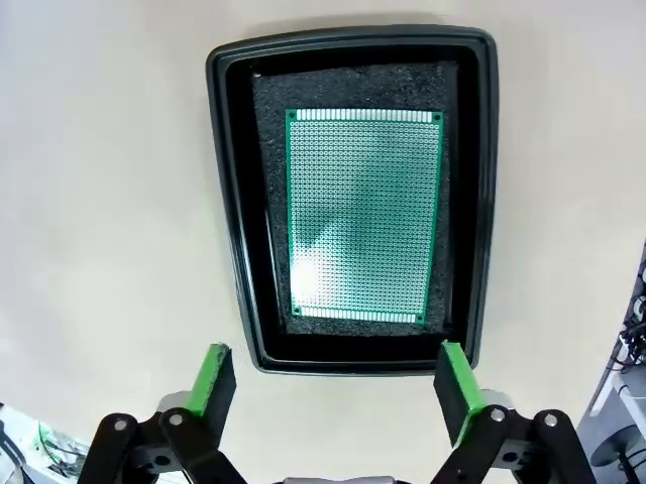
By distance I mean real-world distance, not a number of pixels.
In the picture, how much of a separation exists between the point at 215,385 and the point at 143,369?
20.9 cm

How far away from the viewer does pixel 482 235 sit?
17.0cm

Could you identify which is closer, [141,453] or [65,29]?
[141,453]

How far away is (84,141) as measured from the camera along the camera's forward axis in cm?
20.6

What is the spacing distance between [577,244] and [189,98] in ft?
0.841

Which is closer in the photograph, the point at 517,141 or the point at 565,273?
the point at 517,141

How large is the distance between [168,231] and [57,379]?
26.9 centimetres

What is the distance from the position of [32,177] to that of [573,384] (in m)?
0.472

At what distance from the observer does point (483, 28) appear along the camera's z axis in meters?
0.157

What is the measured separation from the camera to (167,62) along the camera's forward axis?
182 millimetres

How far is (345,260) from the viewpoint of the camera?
202mm

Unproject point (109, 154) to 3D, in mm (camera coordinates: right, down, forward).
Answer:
(-144, -63, 208)

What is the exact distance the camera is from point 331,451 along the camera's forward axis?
283 millimetres

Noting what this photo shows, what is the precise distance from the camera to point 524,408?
0.245 metres

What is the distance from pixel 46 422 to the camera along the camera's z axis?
1.178 ft

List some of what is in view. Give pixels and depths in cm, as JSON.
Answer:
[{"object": "black tray", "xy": [230, 202], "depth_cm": 18.1}, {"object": "PCB", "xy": [363, 212], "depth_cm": 19.1}]

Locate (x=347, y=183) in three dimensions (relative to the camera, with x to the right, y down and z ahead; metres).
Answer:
(0.012, -0.034, 0.186)
